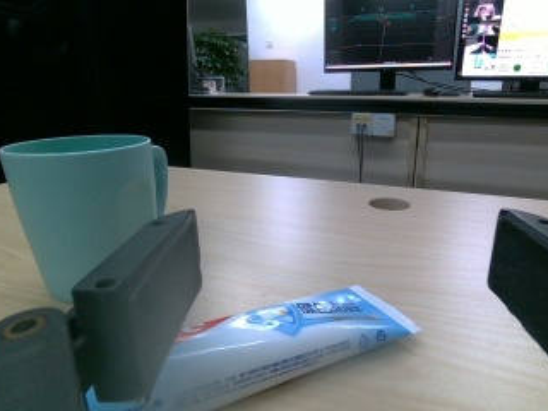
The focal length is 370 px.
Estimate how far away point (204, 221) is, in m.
0.39
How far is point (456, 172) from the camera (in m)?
1.43
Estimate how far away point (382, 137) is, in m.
1.47
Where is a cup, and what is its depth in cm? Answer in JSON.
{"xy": [88, 180], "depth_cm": 21.6}
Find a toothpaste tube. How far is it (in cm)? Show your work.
Pixel: (254, 348)
Opposite edges: (236, 315), (260, 388)
Span in the image = sqrt((260 - 236)^2 + (388 - 315)^2) = 77 px
Physical span: about 3.6 cm
Depth = focal length * physical span / span in the image = 370 * 3.6 / 77 = 17.3 cm
